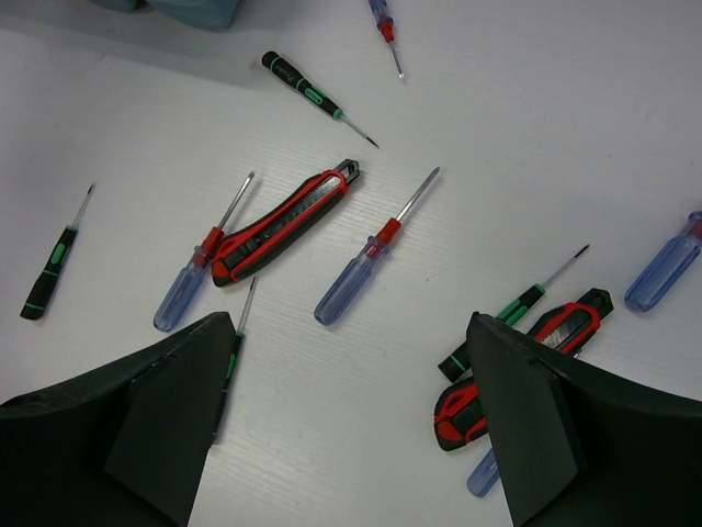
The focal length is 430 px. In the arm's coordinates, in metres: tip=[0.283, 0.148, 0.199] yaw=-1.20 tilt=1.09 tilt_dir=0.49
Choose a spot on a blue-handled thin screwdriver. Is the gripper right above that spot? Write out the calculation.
Blue-handled thin screwdriver: pixel (357, 273)
Going straight down, the gripper lands at: (406, 342)
Gap right in the image ~ -0.036 m
Gap up in the image ~ 0.054 m
Image right, in the arm's axes = (cos(yaw), sin(yaw)) = (cos(-1.20), sin(-1.20)) = (0.362, -0.932)
Image up, in the arm's axes = (-sin(yaw), cos(yaw)) = (0.932, 0.362)
Move = gap right * image right + gap up * image up = -0.036 * (0.362, -0.932) + 0.054 * (0.932, 0.362) = (0.037, 0.053) m
New position = tip + move = (0.283, 0.148) + (0.037, 0.053) = (0.320, 0.201) m
Length of the move = sqrt(0.037**2 + 0.053**2) = 0.065 m
Lined up (within 0.02 m)? 0.065 >= 0.02, so no
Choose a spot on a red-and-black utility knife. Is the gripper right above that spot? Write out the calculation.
Red-and-black utility knife: pixel (252, 247)
Going straight down, the gripper lands at: (406, 342)
Gap right in the image ~ -0.126 m
Gap up in the image ~ 0.080 m
Image right, in the arm's axes = (cos(yaw), sin(yaw)) = (cos(-1.20), sin(-1.20)) = (0.362, -0.932)
Image up, in the arm's axes = (-sin(yaw), cos(yaw)) = (0.932, 0.362)
Move = gap right * image right + gap up * image up = -0.126 * (0.362, -0.932) + 0.080 * (0.932, 0.362) = (0.029, 0.146) m
New position = tip + move = (0.283, 0.148) + (0.029, 0.146) = (0.312, 0.294) m
Length of the move = sqrt(0.029**2 + 0.146**2) = 0.149 m
Lined up (within 0.02 m)? 0.149 >= 0.02, so no
